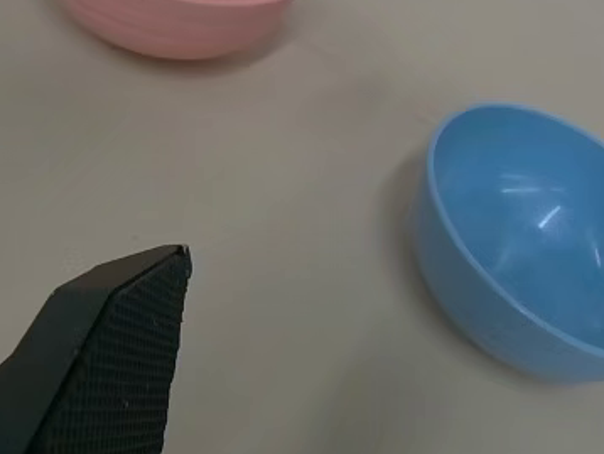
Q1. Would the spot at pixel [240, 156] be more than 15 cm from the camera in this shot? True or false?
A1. true

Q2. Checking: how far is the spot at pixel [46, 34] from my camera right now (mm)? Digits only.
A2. 285

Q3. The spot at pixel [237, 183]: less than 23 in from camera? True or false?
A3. true

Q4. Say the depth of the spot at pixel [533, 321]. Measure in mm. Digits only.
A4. 204

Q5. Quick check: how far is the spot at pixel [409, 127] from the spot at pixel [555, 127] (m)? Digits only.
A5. 0.076

